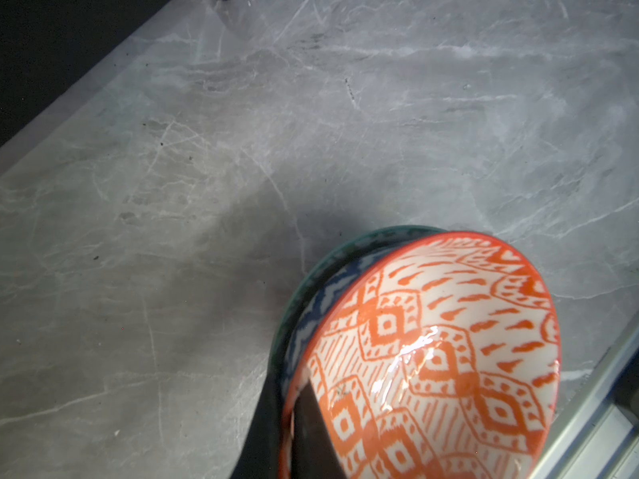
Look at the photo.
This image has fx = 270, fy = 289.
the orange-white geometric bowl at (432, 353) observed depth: 147 millimeters
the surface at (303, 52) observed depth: 162 millimeters
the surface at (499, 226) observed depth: 192 millimeters
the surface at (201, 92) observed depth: 147 millimeters
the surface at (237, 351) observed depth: 153 millimeters
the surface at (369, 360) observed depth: 140 millimeters
